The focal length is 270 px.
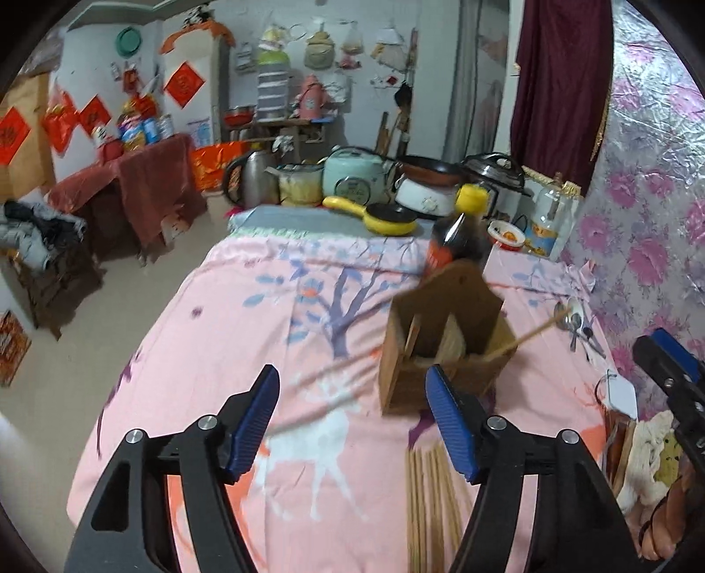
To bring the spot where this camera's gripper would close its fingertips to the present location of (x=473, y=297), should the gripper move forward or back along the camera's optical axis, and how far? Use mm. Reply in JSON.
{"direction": "forward", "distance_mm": 159}

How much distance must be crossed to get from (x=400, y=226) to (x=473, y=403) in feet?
2.164

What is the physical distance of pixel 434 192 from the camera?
0.811m

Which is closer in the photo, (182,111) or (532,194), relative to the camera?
(532,194)

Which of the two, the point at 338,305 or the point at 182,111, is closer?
the point at 338,305

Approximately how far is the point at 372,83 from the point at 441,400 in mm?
2473

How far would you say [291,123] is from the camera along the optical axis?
1649 mm

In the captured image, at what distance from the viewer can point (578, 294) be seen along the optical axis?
569 millimetres

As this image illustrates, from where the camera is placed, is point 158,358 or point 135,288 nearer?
point 158,358

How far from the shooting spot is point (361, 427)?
1.051 feet

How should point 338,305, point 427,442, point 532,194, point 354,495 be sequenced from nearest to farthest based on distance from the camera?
point 354,495 → point 427,442 → point 338,305 → point 532,194

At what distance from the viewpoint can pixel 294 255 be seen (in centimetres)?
59.8

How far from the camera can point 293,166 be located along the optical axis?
0.846m

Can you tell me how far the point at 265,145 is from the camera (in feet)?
5.754

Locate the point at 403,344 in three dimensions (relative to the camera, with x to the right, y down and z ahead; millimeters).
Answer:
(48, 43, 258)

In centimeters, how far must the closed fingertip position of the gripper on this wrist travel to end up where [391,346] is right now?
16.6

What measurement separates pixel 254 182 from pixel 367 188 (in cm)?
40.0

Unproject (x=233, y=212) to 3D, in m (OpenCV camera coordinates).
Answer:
(-0.463, -0.337, 0.931)

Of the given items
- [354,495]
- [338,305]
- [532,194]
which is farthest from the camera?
[532,194]

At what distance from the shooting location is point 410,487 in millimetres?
260

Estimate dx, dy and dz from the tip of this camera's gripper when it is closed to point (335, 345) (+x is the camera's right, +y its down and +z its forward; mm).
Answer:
(-29, 36, 288)

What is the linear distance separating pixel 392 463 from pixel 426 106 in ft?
7.567

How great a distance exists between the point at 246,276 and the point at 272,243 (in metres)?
0.114

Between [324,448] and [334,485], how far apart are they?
0.169 feet

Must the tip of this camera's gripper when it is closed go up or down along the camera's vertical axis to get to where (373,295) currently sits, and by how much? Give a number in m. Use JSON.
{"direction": "up", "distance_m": 0.044}

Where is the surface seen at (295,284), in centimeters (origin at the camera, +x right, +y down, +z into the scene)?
(-11.5, -3.1, 52.6)

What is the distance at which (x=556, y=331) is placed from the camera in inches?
18.18
